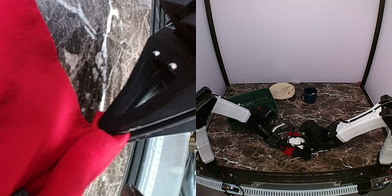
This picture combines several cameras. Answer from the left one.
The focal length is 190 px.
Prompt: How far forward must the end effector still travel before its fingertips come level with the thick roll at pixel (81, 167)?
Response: 1.3 centimetres.

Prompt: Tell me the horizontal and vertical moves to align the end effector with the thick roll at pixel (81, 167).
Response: 0.4 centimetres right / 0.8 centimetres up.

